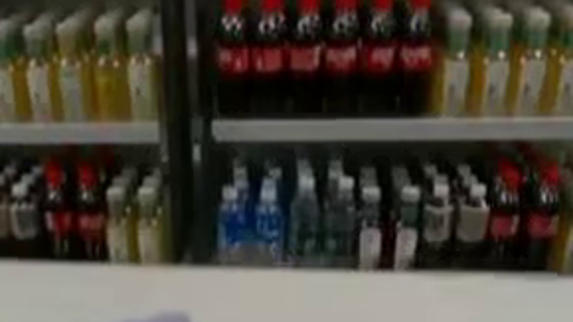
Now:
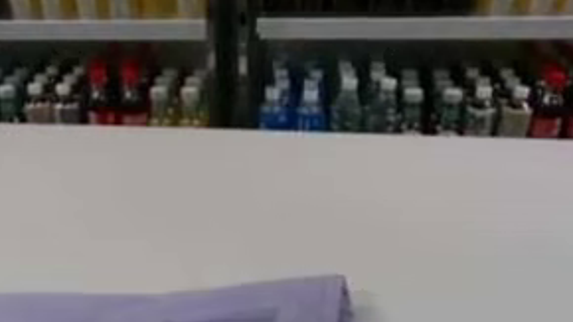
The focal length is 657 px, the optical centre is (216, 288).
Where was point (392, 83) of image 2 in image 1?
[349, 183]
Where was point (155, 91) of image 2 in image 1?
[112, 192]
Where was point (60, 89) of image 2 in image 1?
[16, 190]
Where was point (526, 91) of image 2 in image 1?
[483, 189]
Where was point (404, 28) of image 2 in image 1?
[357, 131]
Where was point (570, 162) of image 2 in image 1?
[506, 305]
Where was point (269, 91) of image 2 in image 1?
[227, 191]
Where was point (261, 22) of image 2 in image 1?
[216, 125]
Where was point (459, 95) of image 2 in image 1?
[417, 194]
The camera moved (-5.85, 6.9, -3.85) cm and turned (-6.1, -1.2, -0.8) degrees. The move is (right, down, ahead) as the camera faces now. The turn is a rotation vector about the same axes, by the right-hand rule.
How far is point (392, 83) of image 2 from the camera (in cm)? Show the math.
In image 1: (349, 183)
Lens distortion: small
Corrected for the turn = (349, 183) rotated by (6.1, 1.2, 0.8) degrees = (369, 111)
Disparity in y = 111 - 83 = 28 px
Pixels from centre = 111 - 288 = -177 px
Depth = (focal length · move down - pixels from centre · move ahead) / disparity = (657 · 6.9 - (-177) · (-3.85)) / 28 = (4533.3 - 681.45) / 28 = 3851.85 / 28 = 137.6 cm
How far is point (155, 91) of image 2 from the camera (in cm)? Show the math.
In image 1: (112, 192)
Lens distortion: small
Corrected for the turn = (112, 192) rotated by (6.1, 1.2, 0.8) degrees = (126, 118)
Disparity in x = 126 - 155 = -29 px
Pixels from centre = 126 - 216 = -90 px
Depth = (focal length · move right - pixels from centre · move ahead) / disparity = (657 · (-5.85) - (-90) · (-3.85)) / (-29) = (-3843.45 - 346.5) / (-29) = -4189.95 / (-29) = 144.5 cm
